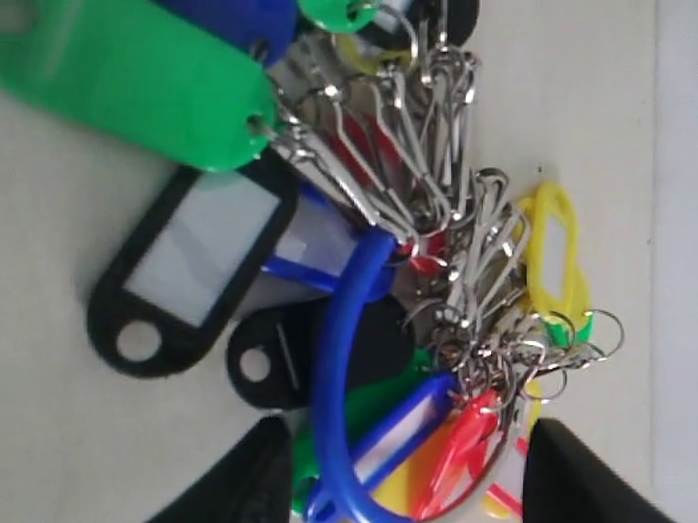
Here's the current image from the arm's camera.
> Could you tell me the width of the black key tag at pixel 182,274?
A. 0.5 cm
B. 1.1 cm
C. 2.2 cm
C
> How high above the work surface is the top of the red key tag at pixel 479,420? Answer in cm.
2.2 cm
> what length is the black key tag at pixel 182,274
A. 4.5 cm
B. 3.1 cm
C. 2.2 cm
A
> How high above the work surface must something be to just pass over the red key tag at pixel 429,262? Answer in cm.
1.5 cm
